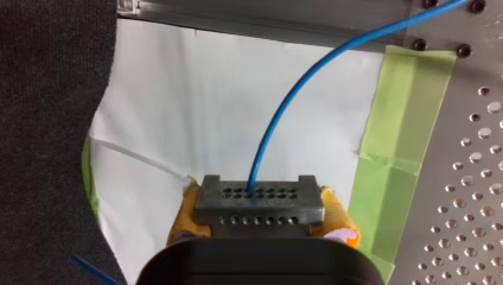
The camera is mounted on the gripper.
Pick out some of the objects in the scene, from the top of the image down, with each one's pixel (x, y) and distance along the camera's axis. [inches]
- dark grey fabric: [56, 56], 14.5 in
- green tape: [412, 88], 11.1 in
- white paper sheet: [185, 101], 15.9 in
- green tape: [88, 179], 21.3 in
- perforated metal panel: [453, 233], 11.8 in

